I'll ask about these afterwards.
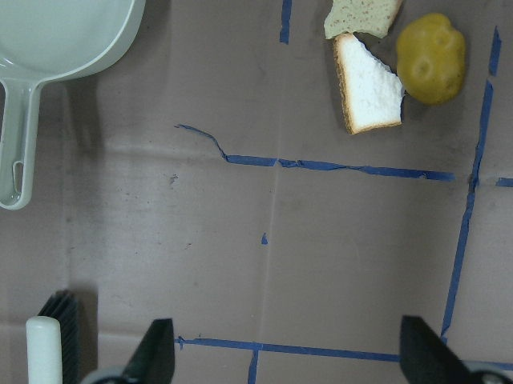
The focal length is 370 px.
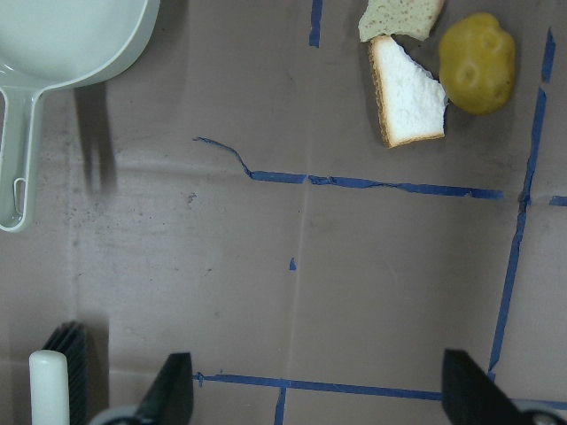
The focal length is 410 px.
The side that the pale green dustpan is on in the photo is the left.
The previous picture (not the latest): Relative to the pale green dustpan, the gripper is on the right.
